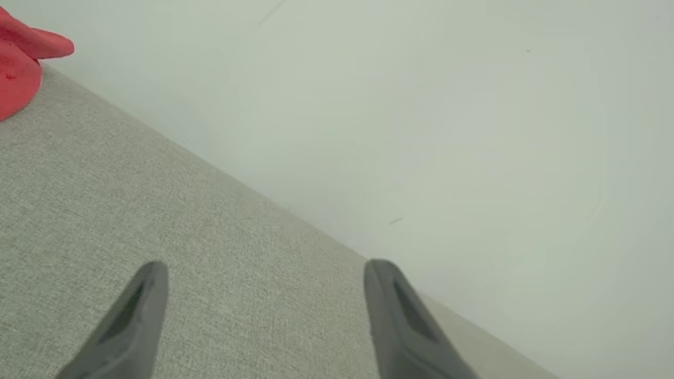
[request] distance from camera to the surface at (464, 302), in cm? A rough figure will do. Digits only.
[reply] 72
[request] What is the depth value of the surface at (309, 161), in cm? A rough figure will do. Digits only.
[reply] 61
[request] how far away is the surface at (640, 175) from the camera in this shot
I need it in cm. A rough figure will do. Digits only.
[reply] 67
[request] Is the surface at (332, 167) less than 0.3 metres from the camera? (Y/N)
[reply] N
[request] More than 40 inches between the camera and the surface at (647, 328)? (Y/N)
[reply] N
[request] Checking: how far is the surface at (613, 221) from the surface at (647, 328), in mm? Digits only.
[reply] 212
